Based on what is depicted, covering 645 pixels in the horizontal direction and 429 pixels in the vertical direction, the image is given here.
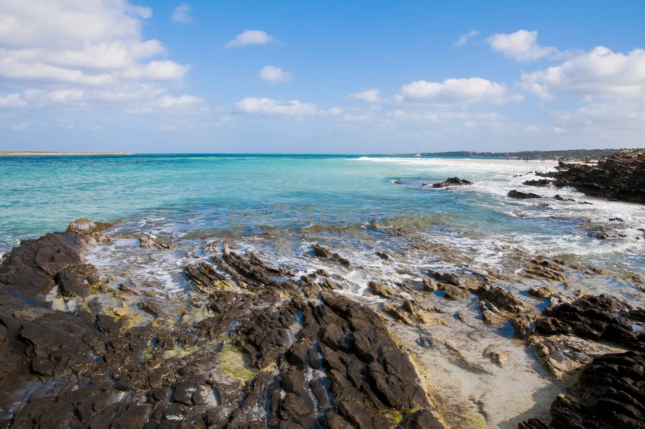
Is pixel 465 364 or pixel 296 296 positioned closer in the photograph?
pixel 465 364

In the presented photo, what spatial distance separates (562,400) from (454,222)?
41.6 feet

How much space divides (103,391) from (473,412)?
216 inches

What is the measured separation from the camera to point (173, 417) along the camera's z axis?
429 centimetres

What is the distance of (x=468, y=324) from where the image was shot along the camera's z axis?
22.8 ft

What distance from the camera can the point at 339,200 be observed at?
76.5 ft

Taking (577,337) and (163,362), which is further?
(577,337)

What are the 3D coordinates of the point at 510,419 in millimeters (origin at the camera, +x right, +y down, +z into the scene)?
(2703, 2944, 4488)

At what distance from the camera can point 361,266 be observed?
1029cm

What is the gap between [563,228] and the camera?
49.9ft

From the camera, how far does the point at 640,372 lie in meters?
4.53

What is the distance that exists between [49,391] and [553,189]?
3583 centimetres

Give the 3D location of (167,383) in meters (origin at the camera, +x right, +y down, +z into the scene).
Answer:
(-2.43, 2.64, 4.88)

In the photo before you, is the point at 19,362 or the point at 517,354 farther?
the point at 517,354

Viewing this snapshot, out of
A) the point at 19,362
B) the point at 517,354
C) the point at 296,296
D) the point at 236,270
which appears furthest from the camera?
the point at 236,270

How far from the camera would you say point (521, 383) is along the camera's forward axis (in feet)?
17.0

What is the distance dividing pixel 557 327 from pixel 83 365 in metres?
8.94

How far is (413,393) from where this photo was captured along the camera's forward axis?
185 inches

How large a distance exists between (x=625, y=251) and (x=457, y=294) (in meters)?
8.65

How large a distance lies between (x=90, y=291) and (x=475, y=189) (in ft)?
98.1

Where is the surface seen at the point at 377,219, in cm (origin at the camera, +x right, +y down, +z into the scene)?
(303, 29, 1703)

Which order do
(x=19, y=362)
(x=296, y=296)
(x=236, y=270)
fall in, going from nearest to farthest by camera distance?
(x=19, y=362)
(x=296, y=296)
(x=236, y=270)

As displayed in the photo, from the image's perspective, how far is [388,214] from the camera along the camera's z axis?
18.2 m
